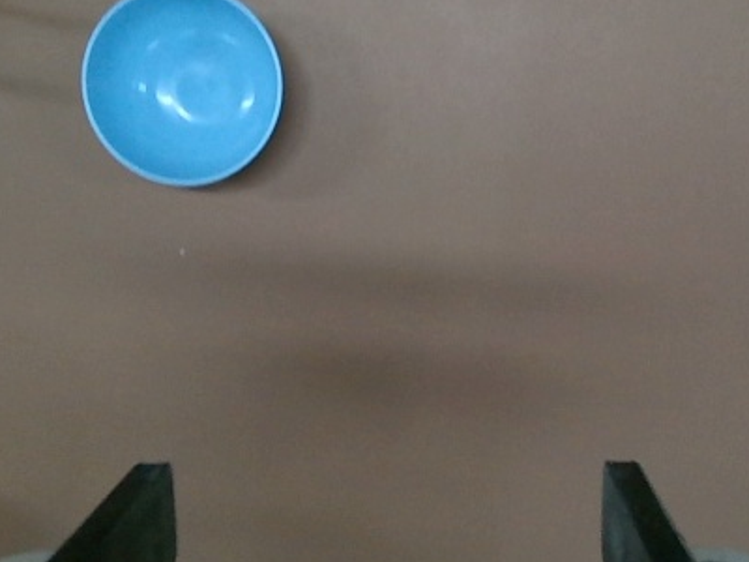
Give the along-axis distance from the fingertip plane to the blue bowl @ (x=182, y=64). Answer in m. It's 0.365 meters.
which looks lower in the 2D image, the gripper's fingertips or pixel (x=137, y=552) Pixel (x=137, y=552) is lower in the 2D image.
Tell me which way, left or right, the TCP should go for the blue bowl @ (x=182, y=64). From what I can see, left.
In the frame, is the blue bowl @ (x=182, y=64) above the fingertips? Yes.
